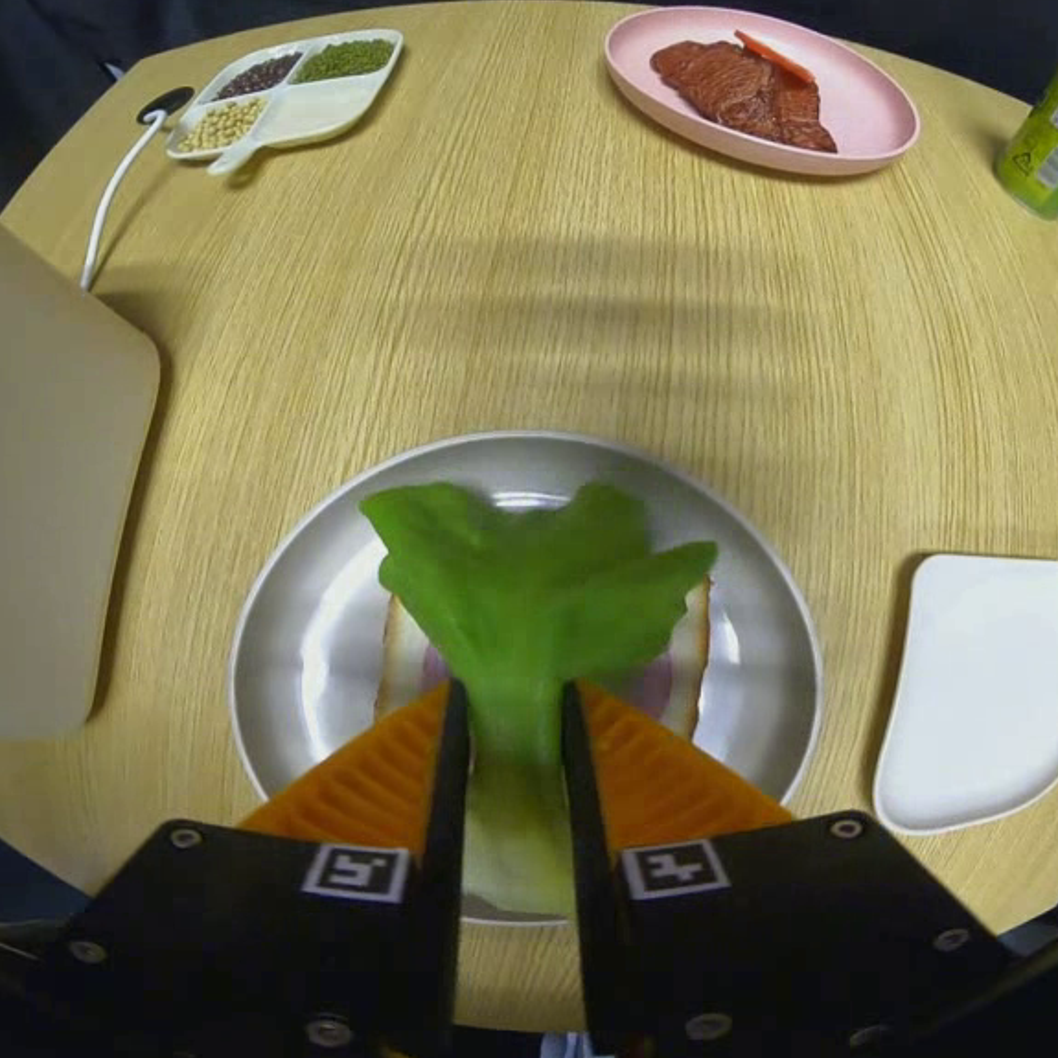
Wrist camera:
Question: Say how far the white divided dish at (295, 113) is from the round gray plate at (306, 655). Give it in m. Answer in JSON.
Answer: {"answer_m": 0.375}

